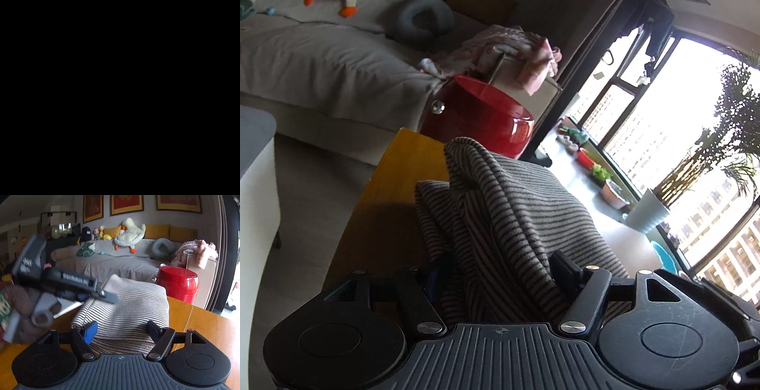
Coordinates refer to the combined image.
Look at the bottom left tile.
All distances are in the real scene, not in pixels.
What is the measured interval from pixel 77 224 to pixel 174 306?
9.784 feet

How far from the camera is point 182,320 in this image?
0.242m

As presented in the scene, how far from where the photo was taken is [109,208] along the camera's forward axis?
167.2 cm

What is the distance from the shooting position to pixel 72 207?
218.0 centimetres

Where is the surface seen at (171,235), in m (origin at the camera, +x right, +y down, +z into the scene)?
(0.693, -0.834, 1.256)

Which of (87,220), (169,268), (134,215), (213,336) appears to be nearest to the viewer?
(213,336)

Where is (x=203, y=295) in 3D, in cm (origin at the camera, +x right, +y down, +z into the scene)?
(60.6, -0.8, 67.1)

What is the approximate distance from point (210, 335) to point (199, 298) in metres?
0.636

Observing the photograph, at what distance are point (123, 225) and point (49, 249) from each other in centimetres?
161.9

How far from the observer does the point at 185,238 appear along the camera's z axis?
46.16 inches

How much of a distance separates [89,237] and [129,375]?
255.9 cm

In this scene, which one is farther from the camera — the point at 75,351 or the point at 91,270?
the point at 91,270

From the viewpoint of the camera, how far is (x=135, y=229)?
1.506m

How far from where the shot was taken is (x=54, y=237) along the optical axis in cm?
205.1

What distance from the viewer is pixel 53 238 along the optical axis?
6.553ft

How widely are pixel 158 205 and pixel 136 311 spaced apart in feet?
5.920

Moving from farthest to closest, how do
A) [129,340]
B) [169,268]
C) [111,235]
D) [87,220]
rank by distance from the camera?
[87,220] > [111,235] > [169,268] > [129,340]

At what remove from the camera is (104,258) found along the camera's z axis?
1493 mm

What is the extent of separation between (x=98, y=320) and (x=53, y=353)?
112 mm

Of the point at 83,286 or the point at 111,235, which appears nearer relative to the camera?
the point at 83,286

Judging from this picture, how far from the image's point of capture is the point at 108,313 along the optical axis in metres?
0.180

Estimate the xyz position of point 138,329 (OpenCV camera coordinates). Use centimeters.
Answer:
(2.5, 4.5, 15.3)
